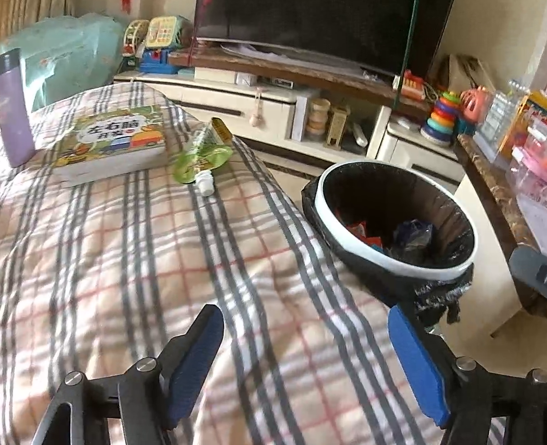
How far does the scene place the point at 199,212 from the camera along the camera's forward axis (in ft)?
0.915

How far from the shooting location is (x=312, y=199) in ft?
1.010

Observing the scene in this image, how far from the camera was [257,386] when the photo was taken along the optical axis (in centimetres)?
16.4

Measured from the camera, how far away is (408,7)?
0.829m

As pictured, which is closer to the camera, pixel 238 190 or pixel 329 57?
pixel 238 190

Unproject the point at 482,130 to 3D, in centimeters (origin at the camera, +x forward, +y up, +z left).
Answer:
(68.7, 31.1, -66.2)

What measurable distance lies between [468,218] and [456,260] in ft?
0.189

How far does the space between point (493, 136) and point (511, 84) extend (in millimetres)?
188

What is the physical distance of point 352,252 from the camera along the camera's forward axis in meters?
0.241

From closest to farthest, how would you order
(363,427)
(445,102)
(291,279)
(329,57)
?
(363,427) < (291,279) < (445,102) < (329,57)

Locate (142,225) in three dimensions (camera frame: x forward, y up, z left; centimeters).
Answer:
(26.2, -0.2, 13.3)

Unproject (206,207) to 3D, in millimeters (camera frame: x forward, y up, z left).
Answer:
(285, 16, 70)

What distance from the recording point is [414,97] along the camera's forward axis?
996 mm

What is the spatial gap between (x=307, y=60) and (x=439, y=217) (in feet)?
3.585

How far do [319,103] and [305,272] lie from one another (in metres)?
1.098

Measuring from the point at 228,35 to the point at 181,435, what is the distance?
1.555 metres

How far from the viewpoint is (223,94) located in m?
1.206

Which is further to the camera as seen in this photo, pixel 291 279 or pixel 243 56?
pixel 243 56

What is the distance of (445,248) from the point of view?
314mm

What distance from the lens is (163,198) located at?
29.4cm

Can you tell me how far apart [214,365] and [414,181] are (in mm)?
344

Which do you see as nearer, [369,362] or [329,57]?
[369,362]

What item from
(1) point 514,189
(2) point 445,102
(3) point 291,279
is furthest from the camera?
(2) point 445,102
